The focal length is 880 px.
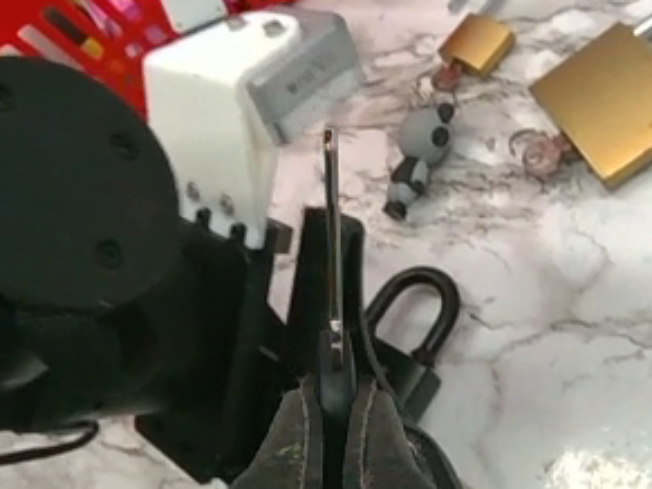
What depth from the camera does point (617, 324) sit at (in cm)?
34.3

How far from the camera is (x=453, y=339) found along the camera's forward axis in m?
0.38

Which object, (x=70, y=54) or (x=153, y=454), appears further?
(x=70, y=54)

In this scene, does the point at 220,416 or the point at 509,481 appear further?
the point at 509,481

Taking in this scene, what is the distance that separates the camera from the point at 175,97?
0.27 m

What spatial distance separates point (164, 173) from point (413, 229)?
0.23m

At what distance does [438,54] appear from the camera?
45.7 cm

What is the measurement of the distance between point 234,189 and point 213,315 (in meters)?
0.04

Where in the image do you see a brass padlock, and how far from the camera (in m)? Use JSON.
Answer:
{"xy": [619, 104], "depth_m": 0.369}

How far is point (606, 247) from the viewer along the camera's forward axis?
360 millimetres

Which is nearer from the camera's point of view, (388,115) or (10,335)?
(10,335)

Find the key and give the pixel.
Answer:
(332,234)

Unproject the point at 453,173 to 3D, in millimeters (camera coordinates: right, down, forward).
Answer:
(61, -33, 418)

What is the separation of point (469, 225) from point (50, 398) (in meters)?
0.22

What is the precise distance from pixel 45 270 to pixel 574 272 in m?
0.25

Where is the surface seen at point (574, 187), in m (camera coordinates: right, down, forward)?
(0.109, -0.025, 0.381)

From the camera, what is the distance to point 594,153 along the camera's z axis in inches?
14.38

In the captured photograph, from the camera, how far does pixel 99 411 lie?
25.8 cm

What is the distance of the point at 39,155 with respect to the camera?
0.18 meters
